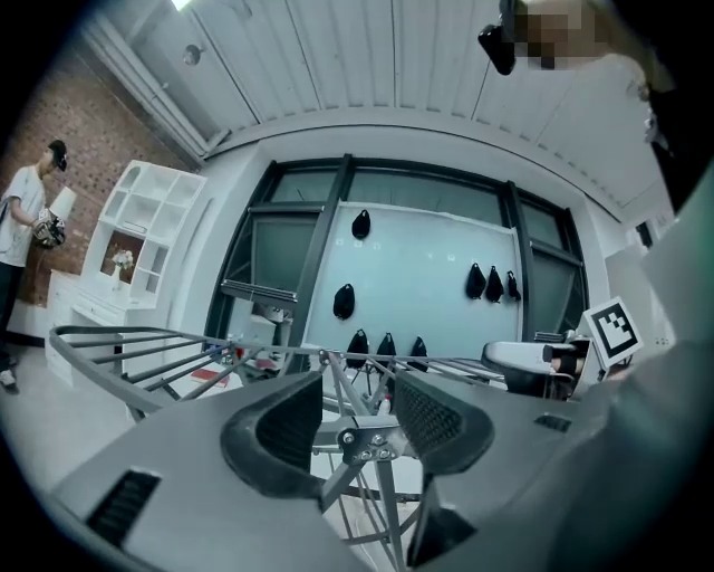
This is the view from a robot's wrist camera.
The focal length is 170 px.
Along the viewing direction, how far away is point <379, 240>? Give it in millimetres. That's 1293mm.
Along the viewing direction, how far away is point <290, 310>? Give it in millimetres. That's 1159mm.
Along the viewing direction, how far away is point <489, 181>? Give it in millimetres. That's 1264mm.
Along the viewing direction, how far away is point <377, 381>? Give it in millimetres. That's 1125mm.
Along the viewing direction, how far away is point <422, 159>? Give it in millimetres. That's 1336mm.
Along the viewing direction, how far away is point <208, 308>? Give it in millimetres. That's 1217mm.
